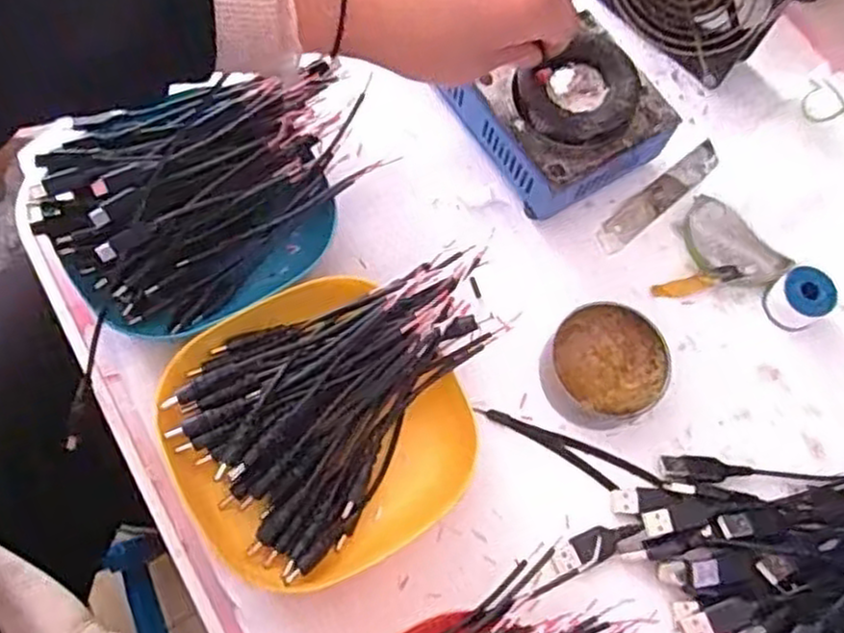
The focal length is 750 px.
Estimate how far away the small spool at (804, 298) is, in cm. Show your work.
Edges: (767, 318), (831, 278)
Actual span ≈ 4.3 cm
Apparent span = sqrt((831 - 767)^2 + (318 - 278)^2) = 75 px
Distance = focal length * actual span / apparent span = 750 * 4.3 / 75 = 43.0 cm
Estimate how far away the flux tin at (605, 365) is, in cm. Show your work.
Edges: (539, 365), (671, 365)
Actual span ≈ 7.1 cm
Apparent span = 671 - 539 = 132 px
Distance = focal length * actual span / apparent span = 750 * 7.1 / 132 = 40.3 cm
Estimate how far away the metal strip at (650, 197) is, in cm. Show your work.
Edges: (599, 243), (714, 147)
Actual span ≈ 9.2 cm
Apparent span = sqrt((714 - 599)^2 + (243 - 147)^2) = 150 px
Distance = focal length * actual span / apparent span = 750 * 9.2 / 150 = 46.0 cm
